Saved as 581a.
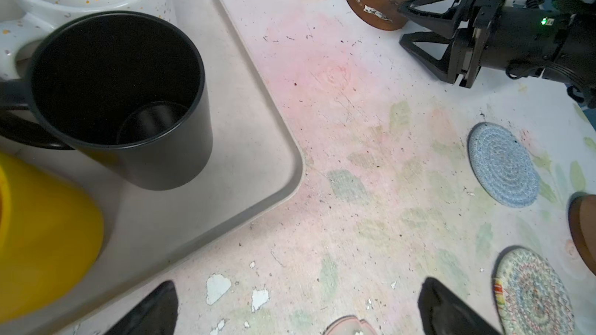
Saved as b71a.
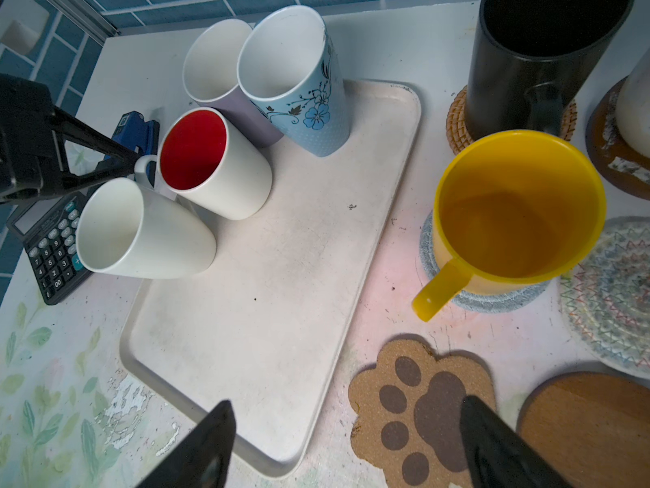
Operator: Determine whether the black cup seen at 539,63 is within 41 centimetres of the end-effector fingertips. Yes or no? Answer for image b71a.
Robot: yes
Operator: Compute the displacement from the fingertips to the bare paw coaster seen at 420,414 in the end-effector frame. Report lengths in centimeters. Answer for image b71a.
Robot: right by 6.5; down by 12.6; forward by 8.7
